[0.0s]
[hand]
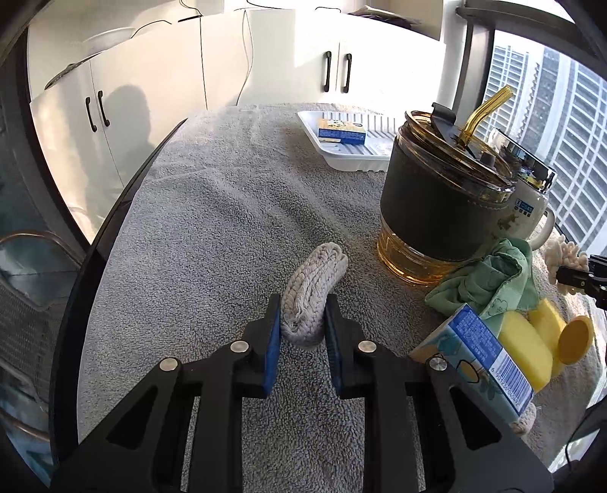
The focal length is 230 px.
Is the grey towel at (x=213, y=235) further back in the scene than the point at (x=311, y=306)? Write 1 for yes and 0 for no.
1
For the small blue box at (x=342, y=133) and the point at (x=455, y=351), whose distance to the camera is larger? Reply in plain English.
The small blue box at (x=342, y=133) lies farther out.
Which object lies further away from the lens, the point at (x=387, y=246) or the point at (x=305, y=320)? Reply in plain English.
The point at (x=387, y=246) is the more distant one.
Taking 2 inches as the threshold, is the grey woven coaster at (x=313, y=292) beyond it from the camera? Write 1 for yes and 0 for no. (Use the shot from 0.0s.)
1
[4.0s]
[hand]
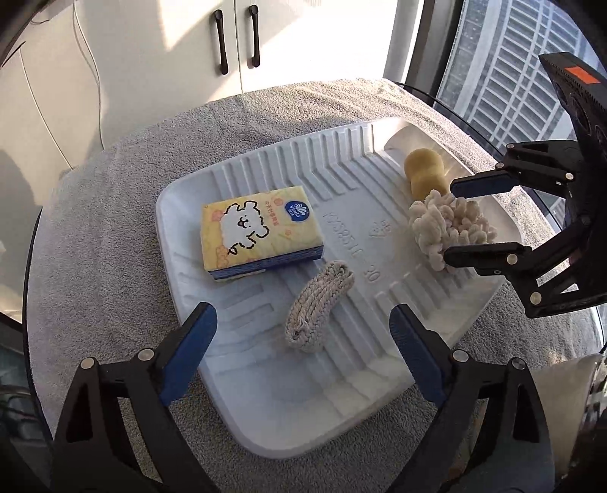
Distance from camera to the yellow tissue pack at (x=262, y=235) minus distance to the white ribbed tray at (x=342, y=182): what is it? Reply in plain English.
Something like -2.5 inches.
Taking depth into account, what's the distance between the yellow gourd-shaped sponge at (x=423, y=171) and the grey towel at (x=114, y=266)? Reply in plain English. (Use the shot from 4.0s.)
They're about 10.9 inches apart.
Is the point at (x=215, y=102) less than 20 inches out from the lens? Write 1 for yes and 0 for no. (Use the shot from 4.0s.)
1
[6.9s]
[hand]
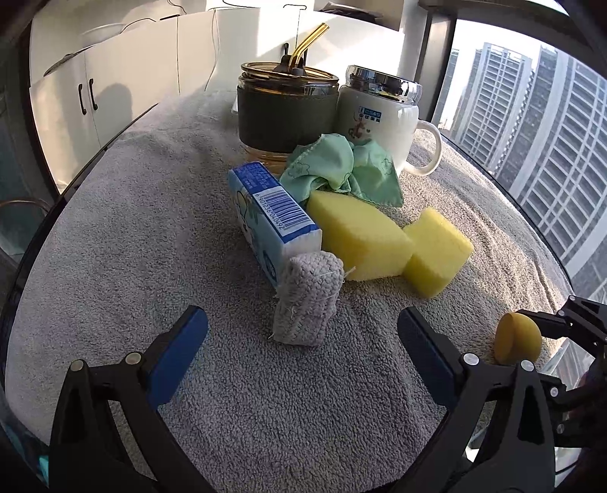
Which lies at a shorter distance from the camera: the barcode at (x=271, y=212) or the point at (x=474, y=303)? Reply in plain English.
That would be the barcode at (x=271, y=212).
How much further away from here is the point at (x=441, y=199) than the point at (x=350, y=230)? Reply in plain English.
Approximately 4.8 inches.
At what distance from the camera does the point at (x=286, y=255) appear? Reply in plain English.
Estimated at 4.0 inches.
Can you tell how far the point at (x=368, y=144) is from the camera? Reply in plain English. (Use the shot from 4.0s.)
It's 8.8 inches away.
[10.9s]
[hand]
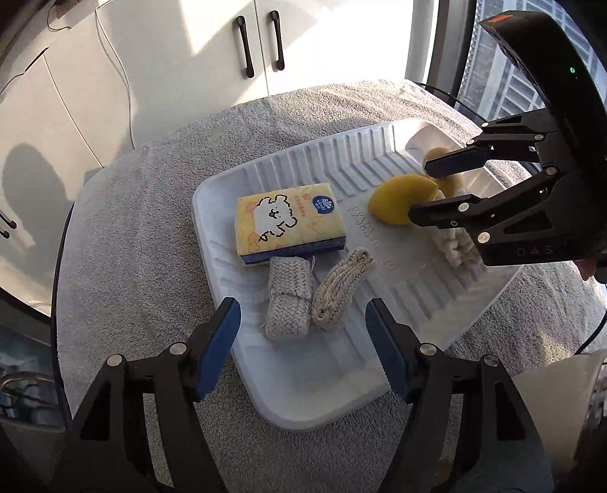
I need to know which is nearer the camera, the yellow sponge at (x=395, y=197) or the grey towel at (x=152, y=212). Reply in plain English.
The yellow sponge is nearer.
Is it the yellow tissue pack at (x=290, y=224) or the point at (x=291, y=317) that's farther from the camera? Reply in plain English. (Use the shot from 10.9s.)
the yellow tissue pack at (x=290, y=224)
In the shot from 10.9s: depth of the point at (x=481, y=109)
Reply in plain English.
I'd say 20.2 inches.
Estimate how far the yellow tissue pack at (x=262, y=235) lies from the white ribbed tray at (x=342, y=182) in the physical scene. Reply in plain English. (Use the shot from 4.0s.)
My estimate is 4.0 inches.
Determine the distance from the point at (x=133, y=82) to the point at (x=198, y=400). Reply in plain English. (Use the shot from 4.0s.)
That's roughly 17.5 inches.
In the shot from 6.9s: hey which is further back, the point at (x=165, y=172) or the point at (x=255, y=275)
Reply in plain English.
I'd go with the point at (x=165, y=172).
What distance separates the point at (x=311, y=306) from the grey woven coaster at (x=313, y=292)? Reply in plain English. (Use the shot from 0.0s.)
Close to 0.3 inches.
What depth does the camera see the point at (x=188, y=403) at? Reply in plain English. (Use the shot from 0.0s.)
Roughly 2.3 inches from the viewpoint.
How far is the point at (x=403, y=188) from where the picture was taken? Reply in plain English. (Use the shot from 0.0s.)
Roughly 4.9 inches.
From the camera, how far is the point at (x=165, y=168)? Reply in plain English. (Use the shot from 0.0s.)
The camera is 10.8 inches from the point at (x=165, y=168).
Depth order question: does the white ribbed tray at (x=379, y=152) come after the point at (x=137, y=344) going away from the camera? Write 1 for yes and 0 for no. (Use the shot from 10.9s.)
1
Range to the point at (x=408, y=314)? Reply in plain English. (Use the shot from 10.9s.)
The depth is 5.8 inches.
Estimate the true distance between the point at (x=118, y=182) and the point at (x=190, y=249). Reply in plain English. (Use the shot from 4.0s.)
It comes to 6.5 inches.
